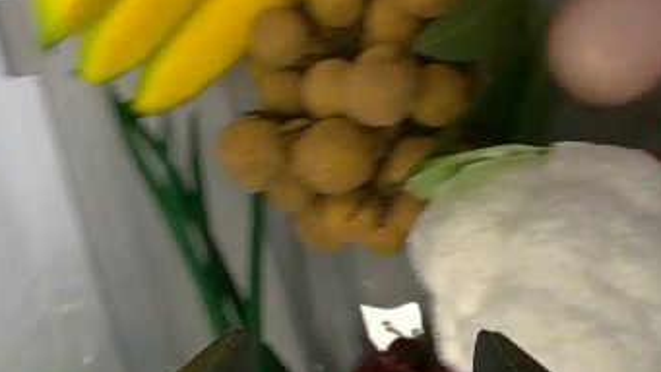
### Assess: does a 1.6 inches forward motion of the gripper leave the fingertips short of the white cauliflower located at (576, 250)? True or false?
true

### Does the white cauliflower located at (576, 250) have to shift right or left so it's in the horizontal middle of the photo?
left

